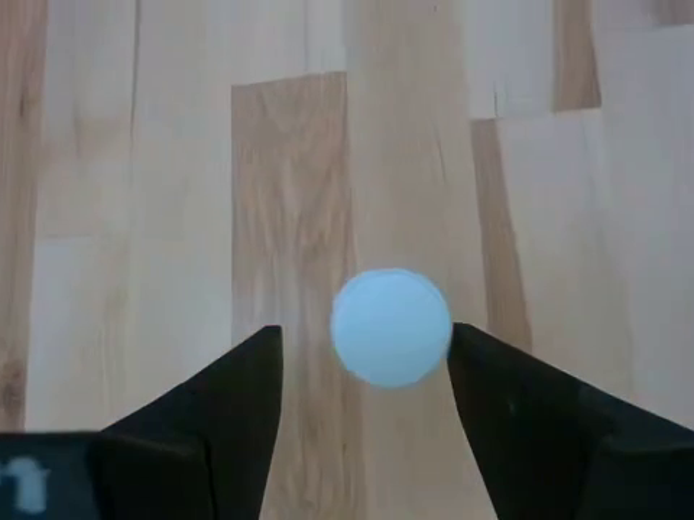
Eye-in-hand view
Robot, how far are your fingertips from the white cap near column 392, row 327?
7 millimeters
